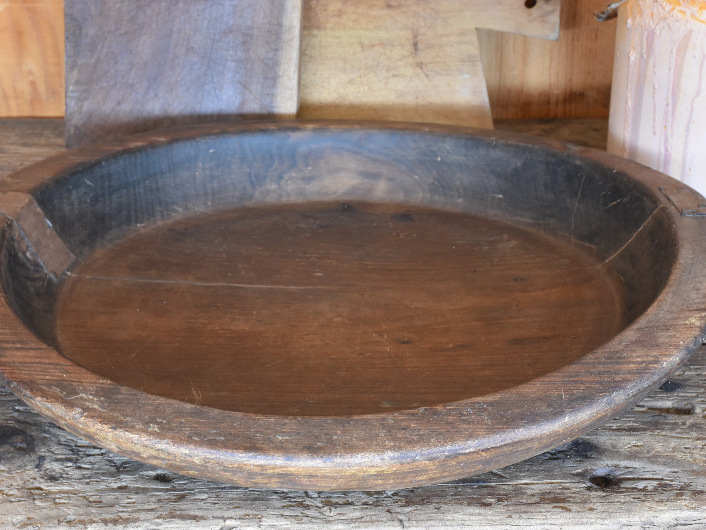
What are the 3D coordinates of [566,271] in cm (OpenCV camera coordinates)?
(21, 1, 75)

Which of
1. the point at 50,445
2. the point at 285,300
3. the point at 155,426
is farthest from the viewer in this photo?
the point at 285,300

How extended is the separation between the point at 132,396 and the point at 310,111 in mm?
697

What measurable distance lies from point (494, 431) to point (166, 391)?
0.26 meters

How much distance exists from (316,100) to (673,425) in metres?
0.65

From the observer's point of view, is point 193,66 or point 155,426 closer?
point 155,426

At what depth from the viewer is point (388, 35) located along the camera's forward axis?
103cm

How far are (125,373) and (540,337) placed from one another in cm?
34

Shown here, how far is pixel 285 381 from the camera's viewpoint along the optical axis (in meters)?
0.58

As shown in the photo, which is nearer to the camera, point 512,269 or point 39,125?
point 512,269

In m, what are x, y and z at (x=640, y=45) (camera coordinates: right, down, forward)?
(0.30, -0.23, 0.81)

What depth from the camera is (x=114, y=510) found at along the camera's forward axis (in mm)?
509

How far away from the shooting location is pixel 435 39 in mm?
1031

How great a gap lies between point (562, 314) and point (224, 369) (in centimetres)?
30

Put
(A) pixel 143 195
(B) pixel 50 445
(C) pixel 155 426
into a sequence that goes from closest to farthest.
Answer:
(C) pixel 155 426 < (B) pixel 50 445 < (A) pixel 143 195

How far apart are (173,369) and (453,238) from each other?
0.35 metres

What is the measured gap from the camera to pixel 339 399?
1.82ft

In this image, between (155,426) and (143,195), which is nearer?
(155,426)

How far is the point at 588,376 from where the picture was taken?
17.8 inches

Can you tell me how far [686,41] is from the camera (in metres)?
0.76

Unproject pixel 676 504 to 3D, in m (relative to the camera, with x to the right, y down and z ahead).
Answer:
(0.22, 0.16, 0.52)

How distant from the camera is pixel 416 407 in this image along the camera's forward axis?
0.48 m

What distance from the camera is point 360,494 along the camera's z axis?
21.1 inches
